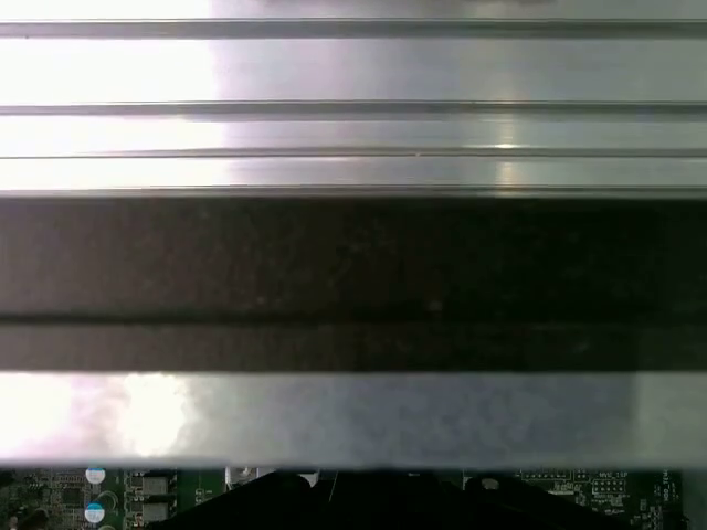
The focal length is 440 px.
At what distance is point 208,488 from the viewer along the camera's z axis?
6.93 inches

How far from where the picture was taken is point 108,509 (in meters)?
0.17

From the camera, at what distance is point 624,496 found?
176mm

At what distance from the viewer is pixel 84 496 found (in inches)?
6.93

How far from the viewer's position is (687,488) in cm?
17.8

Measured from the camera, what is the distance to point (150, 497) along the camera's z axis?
0.17 m

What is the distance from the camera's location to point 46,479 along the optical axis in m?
0.18
